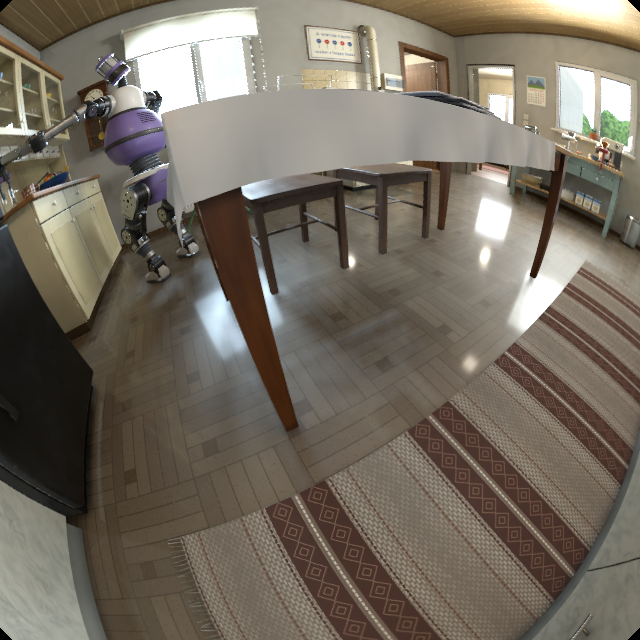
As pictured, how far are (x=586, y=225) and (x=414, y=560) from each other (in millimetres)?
3826

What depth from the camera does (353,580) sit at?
0.376 metres

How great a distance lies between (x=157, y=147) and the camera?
111.1 centimetres

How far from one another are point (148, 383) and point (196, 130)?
94.3 centimetres

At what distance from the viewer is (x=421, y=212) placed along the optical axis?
6.561 feet

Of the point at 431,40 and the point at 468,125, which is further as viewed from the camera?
the point at 431,40

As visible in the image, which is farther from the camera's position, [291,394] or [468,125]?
[291,394]

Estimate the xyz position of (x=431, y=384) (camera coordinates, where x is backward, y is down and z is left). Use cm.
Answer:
(-76.7, 20.0, -34.7)

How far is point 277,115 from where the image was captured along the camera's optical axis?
25.5 cm

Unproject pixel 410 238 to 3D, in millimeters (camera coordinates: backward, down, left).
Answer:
(-1593, -521, -579)

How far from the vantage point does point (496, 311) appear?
0.988 meters

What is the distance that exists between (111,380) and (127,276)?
115.1cm

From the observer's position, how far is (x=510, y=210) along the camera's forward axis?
2118 mm

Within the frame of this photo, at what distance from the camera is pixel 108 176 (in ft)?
5.836

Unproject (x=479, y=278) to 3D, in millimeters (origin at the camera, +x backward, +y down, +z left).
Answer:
(-1190, -212, -814)

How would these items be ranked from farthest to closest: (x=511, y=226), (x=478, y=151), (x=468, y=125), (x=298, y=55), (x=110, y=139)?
1. (x=298, y=55)
2. (x=511, y=226)
3. (x=110, y=139)
4. (x=478, y=151)
5. (x=468, y=125)

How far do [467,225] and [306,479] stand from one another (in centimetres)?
199.9

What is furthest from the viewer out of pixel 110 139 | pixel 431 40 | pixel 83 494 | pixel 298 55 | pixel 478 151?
pixel 431 40

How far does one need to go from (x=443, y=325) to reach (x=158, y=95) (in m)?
2.114

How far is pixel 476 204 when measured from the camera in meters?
2.220

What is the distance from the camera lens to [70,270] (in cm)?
101.2

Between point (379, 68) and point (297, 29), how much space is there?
1.195 meters

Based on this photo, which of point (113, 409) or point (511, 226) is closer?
point (113, 409)
